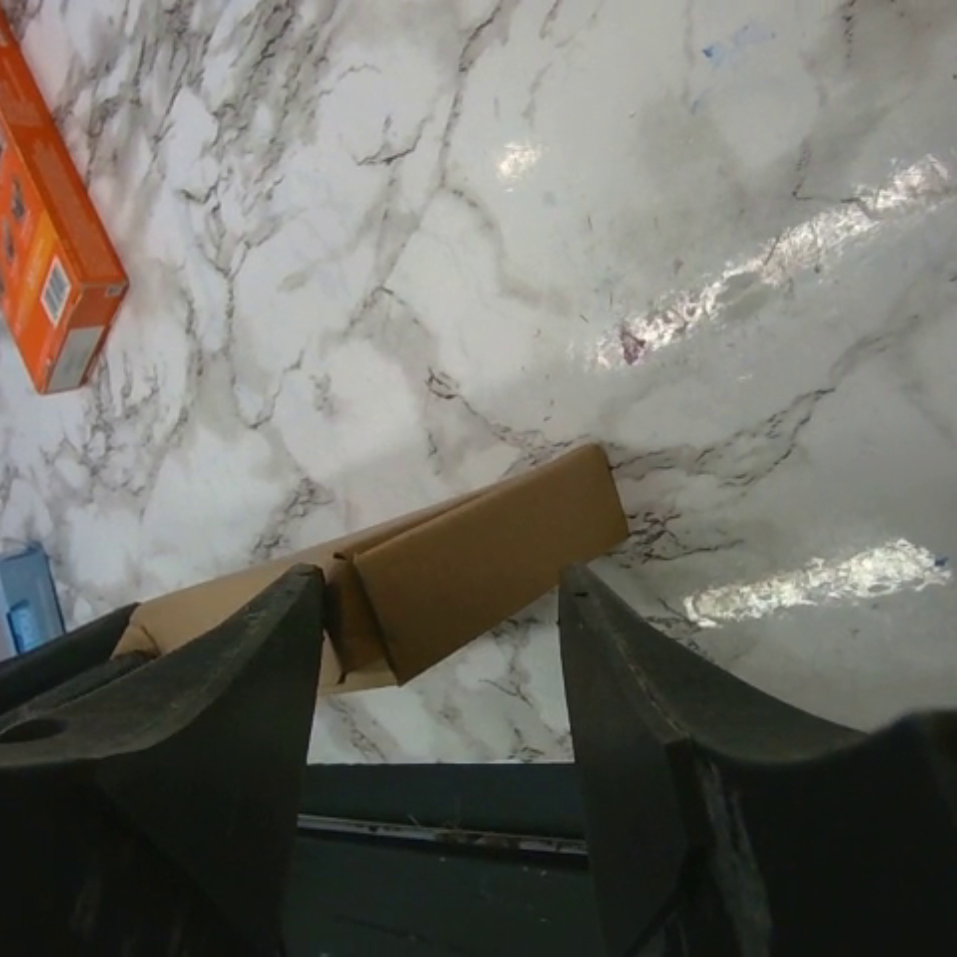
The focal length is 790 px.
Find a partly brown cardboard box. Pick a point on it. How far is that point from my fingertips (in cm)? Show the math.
Where the fingertips would meet: pixel (441, 586), depth ≈ 14.9 cm
Partly brown cardboard box: pixel (425, 579), depth ≈ 15.8 cm
Ahead = object depth − fingertip depth = 15.8 − 14.9 = 0.9 cm
Right of the fingertips ≈ -0.4 cm
Down from the fingertips ≈ 0.0 cm
Straight-line distance = √(ahead² + right² + down²) = √(0.9² + (-0.4)² + 0.0²) = 1.0 cm
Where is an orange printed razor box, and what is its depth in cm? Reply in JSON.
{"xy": [54, 270], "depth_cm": 36.1}
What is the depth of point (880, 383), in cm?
15.5
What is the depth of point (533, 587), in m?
0.179
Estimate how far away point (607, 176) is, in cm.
18.4
